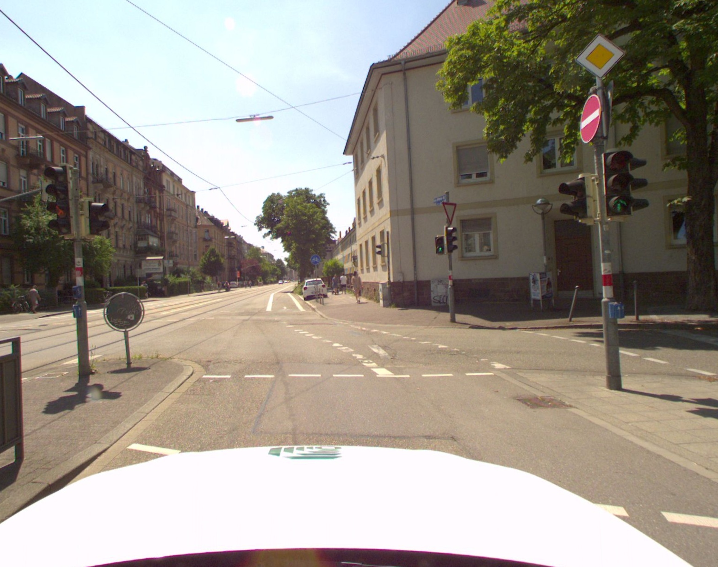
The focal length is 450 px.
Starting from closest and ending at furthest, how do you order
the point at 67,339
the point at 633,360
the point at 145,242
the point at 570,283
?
1. the point at 633,360
2. the point at 67,339
3. the point at 570,283
4. the point at 145,242

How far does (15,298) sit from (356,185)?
2284 centimetres

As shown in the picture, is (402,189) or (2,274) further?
(2,274)

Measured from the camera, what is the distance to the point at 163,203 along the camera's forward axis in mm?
68205

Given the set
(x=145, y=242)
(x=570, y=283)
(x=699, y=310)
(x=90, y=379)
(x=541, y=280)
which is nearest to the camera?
(x=90, y=379)

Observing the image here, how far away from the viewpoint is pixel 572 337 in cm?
1059

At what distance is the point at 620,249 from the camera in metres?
17.3

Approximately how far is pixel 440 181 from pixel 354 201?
12.9 meters

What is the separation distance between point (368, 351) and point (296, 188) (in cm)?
5177

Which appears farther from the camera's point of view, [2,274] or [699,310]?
[2,274]

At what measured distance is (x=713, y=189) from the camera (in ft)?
53.4

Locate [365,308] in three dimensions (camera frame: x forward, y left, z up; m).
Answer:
(20.20, -0.18, -1.10)

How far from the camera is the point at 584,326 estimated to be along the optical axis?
12807mm

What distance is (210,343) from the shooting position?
10257 millimetres

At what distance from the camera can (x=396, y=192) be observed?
1961cm

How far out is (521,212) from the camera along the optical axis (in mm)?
18444

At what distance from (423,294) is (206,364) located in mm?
12891

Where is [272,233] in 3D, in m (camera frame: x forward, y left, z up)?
(59.93, 12.04, 6.68)

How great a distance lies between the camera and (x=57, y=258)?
28.4 metres

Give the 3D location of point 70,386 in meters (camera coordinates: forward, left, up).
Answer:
(6.00, 4.17, -1.48)

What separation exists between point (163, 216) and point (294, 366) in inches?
2703

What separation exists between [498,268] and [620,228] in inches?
165

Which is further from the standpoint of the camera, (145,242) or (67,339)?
(145,242)
